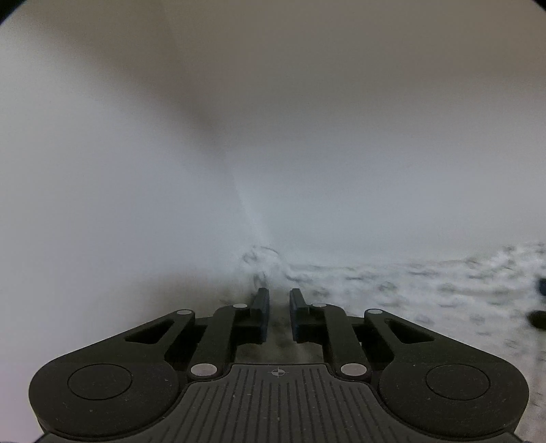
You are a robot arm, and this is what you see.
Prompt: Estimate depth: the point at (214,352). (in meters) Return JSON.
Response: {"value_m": 0.066}

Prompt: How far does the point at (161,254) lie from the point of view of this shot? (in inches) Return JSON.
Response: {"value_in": 5.0}

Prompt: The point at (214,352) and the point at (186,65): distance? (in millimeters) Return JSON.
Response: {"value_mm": 150}

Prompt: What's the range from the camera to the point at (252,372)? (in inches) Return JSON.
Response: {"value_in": 2.3}

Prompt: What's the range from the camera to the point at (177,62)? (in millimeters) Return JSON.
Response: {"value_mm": 120}

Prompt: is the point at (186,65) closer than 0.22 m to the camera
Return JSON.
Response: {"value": true}

